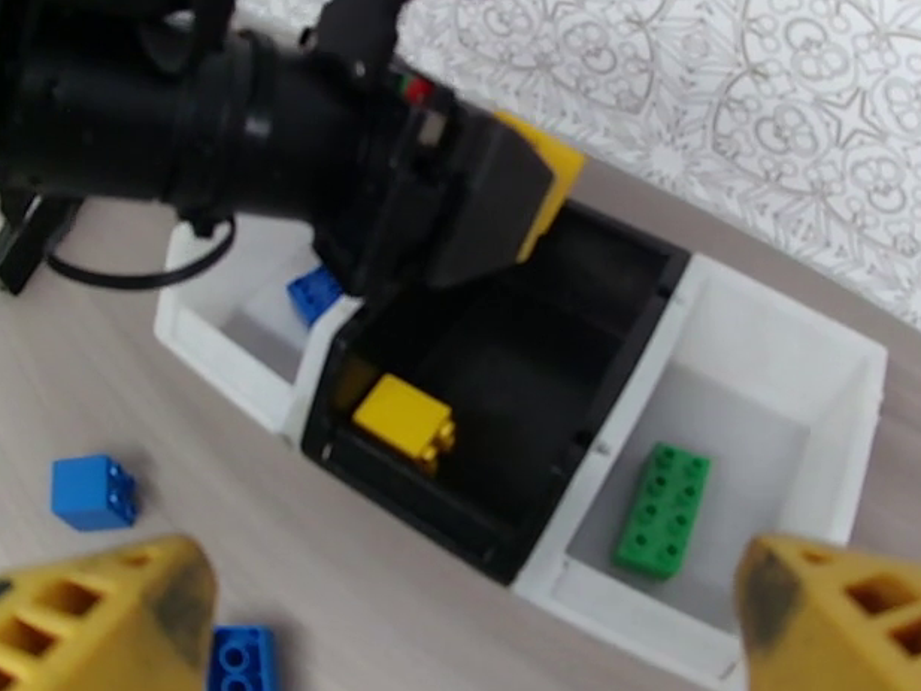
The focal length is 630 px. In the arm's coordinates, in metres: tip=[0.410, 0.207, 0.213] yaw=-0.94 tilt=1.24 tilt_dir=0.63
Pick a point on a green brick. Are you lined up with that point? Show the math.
Green brick: at (656, 536)
Spot straight below the gripper: (484, 685)
Error right in the picture ≈ 0.081 m
Error up in the picture ≈ 0.066 m
Picture right, in the arm's axes = (cos(yaw), sin(yaw)) = (cos(-0.94), sin(-0.94)) = (0.590, -0.808)
Picture up, in the arm's axes = (-sin(yaw), cos(yaw)) = (0.808, 0.590)
Move = error right × picture right + error up × picture up = 0.081 × (0.590, -0.808) + 0.066 × (0.808, 0.590) = (0.101, -0.027) m
Goal = tip + move = (0.410, 0.207) + (0.101, -0.027) = (0.511, 0.180) m
Distance to move = √(0.101² + (-0.027)²) = 0.105 m
Lined up (within 0.02 m)? 0.105 ≥ 0.02, so no
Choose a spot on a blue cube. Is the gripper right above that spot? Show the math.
Blue cube: at (91, 485)
Spot straight below the gripper: (484, 685)
Error right in the picture ≈ -0.204 m
Error up in the picture ≈ 0.072 m
Picture right, in the arm's axes = (cos(yaw), sin(yaw)) = (cos(-0.94), sin(-0.94)) = (0.590, -0.808)
Picture up, in the arm's axes = (-sin(yaw), cos(yaw)) = (0.808, 0.590)
Move = error right × picture right + error up × picture up = -0.204 × (0.590, -0.808) + 0.072 × (0.808, 0.590) = (-0.062, 0.207) m
Goal = tip + move = (0.410, 0.207) + (-0.062, 0.207) = (0.348, 0.414) m
Distance to move = √((-0.062)² + 0.207²) = 0.216 m
Lined up (within 0.02 m)? 0.216 ≥ 0.02, so no
